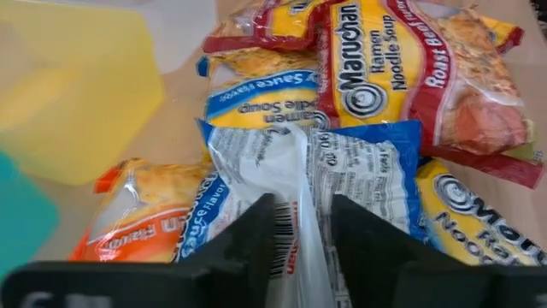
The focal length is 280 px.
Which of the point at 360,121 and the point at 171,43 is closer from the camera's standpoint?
the point at 360,121

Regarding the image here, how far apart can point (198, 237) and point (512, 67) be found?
11.62 inches

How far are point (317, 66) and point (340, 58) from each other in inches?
1.43

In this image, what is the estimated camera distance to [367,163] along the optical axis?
0.389ft

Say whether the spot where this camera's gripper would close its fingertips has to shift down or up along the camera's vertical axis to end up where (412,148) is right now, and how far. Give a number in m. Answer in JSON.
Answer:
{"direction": "up", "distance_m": 0.023}

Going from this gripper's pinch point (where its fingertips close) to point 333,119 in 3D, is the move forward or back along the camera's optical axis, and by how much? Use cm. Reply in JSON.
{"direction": "forward", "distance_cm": 5.0}

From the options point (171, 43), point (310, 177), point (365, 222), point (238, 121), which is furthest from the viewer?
point (171, 43)

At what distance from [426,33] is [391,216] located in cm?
13.6

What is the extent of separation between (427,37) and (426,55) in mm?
18

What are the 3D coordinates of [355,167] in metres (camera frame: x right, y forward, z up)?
(0.033, 0.117, -0.004)

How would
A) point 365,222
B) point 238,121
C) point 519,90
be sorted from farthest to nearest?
point 519,90
point 238,121
point 365,222

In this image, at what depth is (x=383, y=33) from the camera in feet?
0.58

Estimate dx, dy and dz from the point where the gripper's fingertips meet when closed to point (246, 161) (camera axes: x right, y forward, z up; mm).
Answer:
(-23, 13, 17)

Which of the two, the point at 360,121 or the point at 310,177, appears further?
the point at 360,121

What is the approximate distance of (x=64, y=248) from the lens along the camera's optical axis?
176 millimetres

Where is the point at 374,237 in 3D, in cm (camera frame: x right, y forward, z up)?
(2.5, 7.0, -2.0)

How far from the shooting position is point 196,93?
25.1 cm

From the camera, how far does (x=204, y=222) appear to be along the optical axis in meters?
0.12

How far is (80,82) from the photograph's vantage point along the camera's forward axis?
26.8 cm

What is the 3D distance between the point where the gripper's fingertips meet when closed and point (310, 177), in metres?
0.01

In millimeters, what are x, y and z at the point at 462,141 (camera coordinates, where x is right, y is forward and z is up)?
(99, 145, 8)

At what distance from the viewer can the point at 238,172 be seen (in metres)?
0.12

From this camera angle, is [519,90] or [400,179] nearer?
[400,179]

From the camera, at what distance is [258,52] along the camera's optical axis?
8.81 inches

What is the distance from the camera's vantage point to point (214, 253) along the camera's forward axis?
2.42 inches

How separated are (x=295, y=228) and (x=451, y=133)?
0.345ft

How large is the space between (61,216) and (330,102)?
19.7 centimetres
